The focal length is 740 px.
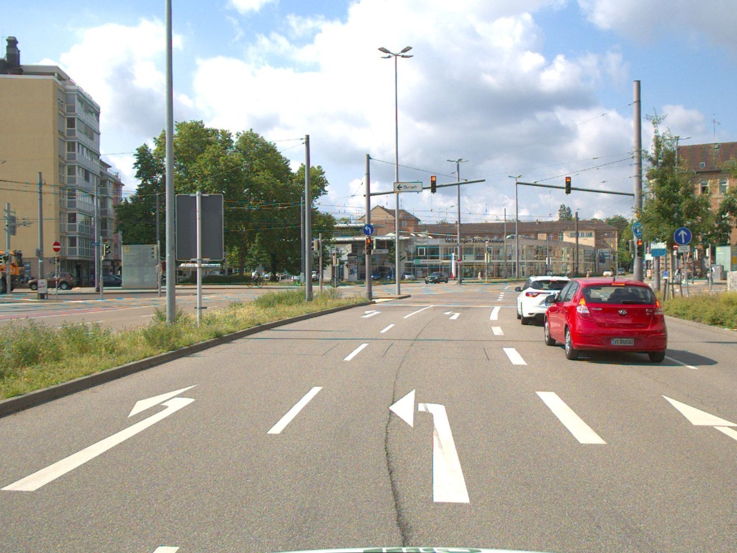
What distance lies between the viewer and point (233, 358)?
12.9m

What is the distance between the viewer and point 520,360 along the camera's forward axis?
13021 millimetres

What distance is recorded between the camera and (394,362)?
12.6 meters

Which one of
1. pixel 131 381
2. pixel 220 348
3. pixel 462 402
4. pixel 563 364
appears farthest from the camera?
pixel 220 348

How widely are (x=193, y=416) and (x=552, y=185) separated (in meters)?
32.8

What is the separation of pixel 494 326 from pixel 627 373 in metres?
9.48

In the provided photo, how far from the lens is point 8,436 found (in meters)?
6.87

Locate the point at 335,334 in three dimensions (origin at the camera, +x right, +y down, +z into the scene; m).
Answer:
(-0.80, 1.32, 17.89)

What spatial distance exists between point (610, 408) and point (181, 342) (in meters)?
8.31

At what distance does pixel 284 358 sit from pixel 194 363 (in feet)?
5.14

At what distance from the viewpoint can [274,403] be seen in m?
8.61

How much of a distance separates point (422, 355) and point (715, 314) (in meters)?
12.2

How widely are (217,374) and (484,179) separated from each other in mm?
29197

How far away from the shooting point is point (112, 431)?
23.7 ft

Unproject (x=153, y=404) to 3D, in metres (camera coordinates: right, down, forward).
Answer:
(-2.44, 1.38, 8.48)

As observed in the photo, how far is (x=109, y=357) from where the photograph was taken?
36.8ft

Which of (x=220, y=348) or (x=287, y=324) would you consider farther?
(x=287, y=324)

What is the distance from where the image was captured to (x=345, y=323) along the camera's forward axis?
21147mm

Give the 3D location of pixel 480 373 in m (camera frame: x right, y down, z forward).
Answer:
(1.70, 1.40, 11.31)

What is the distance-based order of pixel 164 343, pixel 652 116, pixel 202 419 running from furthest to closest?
pixel 652 116, pixel 164 343, pixel 202 419

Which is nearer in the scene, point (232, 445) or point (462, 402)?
point (232, 445)

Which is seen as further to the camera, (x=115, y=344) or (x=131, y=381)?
(x=115, y=344)

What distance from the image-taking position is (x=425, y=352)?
554 inches
